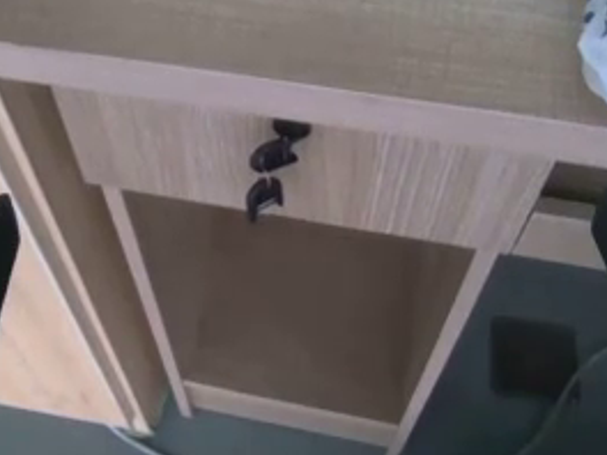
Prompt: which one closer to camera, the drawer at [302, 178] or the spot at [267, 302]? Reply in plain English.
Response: In the depth comparison of the drawer at [302, 178] and the spot at [267, 302], the closer one is the drawer at [302, 178].

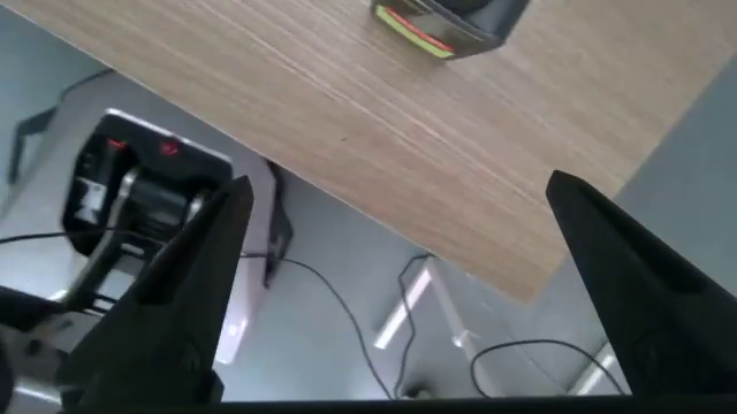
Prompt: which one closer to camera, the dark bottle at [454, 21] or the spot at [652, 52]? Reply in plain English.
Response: In the depth comparison of the dark bottle at [454, 21] and the spot at [652, 52], the closer one is the dark bottle at [454, 21].

